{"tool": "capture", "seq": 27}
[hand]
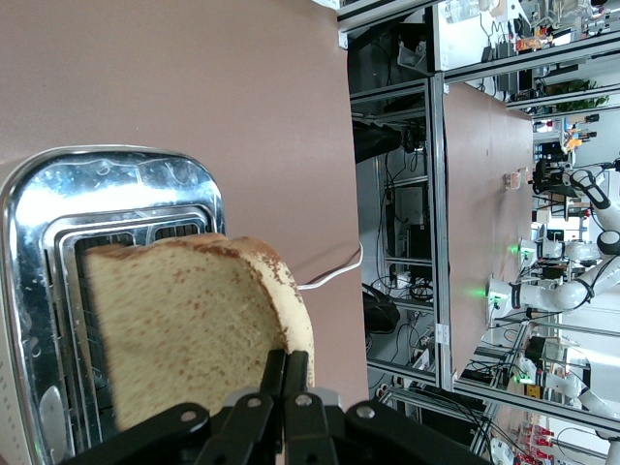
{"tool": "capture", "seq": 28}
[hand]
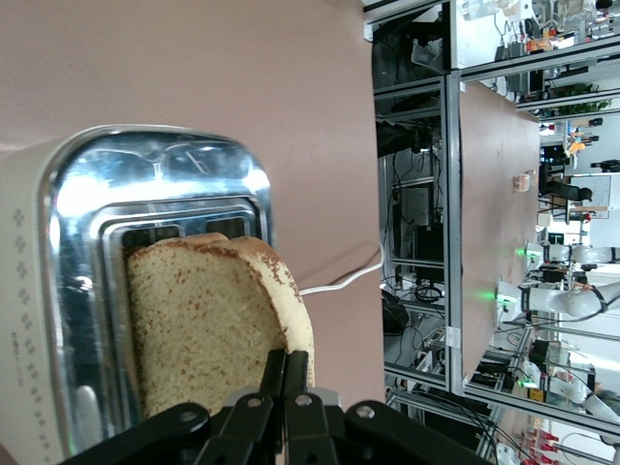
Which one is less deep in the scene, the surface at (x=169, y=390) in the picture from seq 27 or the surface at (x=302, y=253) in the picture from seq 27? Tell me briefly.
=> The surface at (x=169, y=390) in the picture from seq 27, it seems.
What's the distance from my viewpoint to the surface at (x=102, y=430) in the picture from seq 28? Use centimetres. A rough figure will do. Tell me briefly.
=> Close to 19 centimeters.
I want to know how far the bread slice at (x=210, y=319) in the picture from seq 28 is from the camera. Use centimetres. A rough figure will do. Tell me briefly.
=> Roughly 17 centimeters from the viewpoint.
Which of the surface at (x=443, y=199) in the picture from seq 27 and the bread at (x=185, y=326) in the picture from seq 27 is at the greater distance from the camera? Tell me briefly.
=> The surface at (x=443, y=199) in the picture from seq 27 is further.
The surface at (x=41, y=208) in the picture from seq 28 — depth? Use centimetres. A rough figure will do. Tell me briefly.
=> The surface at (x=41, y=208) in the picture from seq 28 sits about 17 centimeters away.
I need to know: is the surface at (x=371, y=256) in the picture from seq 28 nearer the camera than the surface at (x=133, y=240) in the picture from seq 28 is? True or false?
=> False
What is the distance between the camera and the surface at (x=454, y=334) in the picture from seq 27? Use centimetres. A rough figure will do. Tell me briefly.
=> The surface at (x=454, y=334) in the picture from seq 27 sits about 144 centimeters away.
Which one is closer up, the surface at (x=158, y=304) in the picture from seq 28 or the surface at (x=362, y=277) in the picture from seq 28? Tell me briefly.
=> The surface at (x=158, y=304) in the picture from seq 28 is closer to the camera.
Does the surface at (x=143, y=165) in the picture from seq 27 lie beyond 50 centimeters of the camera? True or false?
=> False
